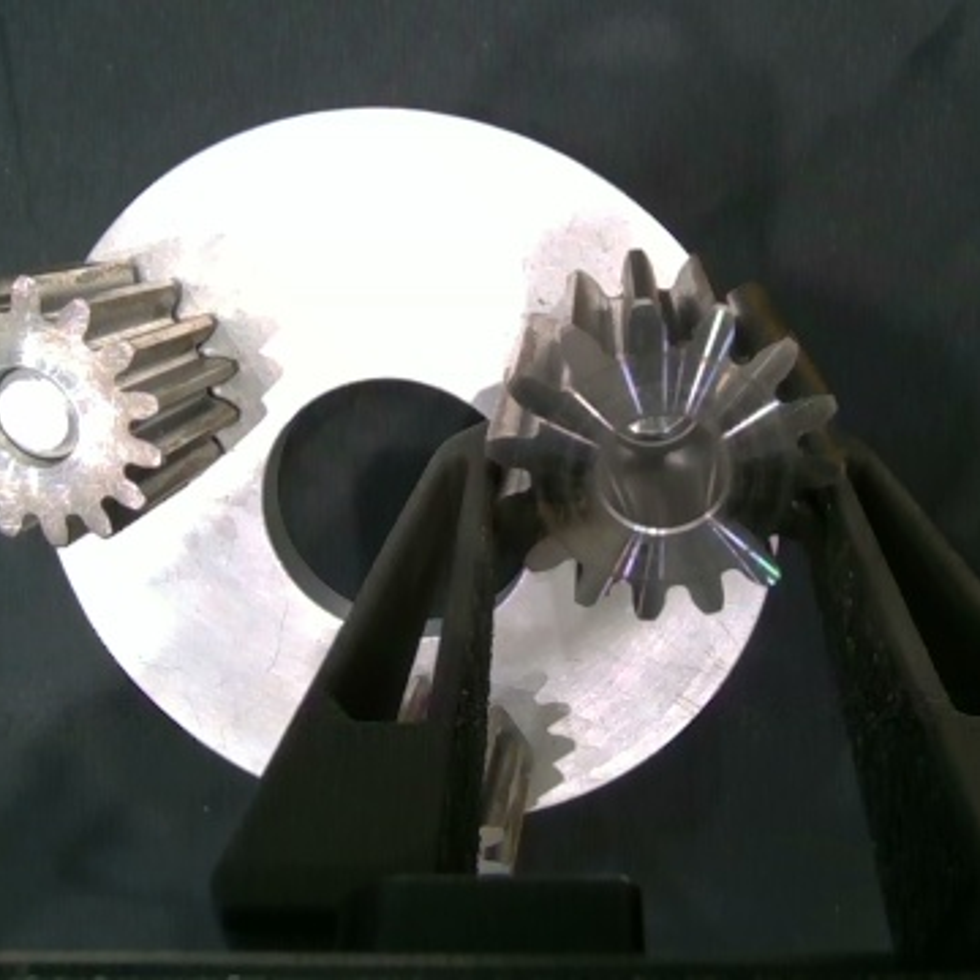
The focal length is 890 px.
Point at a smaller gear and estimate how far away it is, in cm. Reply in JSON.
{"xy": [72, 406], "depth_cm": 13.3}
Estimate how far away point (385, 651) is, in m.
0.088
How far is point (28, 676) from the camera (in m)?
0.194
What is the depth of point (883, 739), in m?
0.089
